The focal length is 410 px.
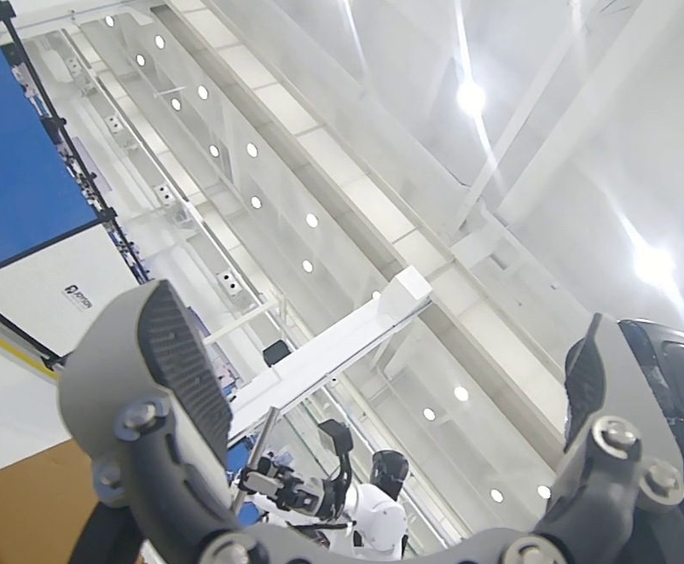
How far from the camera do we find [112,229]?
306.0 cm

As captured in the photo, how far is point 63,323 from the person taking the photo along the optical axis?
3.52 m

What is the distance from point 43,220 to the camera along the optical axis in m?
2.67

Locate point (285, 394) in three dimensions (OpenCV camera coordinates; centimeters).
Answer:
(-78.5, 158.0, 575.6)

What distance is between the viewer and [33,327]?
3.34 meters

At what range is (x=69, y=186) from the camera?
2.59 meters

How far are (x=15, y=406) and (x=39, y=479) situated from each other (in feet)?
9.64

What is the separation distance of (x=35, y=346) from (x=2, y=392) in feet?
2.99

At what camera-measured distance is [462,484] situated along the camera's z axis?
680.3 centimetres

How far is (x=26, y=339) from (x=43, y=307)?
0.38 m

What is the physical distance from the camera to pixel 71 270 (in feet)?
10.21

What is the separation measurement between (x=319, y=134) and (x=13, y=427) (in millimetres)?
5196

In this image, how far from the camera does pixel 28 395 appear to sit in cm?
304.0

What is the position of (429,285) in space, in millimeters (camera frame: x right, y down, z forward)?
(1203, 46, 5512)

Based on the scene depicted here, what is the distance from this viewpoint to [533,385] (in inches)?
198.58

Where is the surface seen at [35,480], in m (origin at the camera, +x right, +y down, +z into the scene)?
(-0.353, 0.228, 0.474)
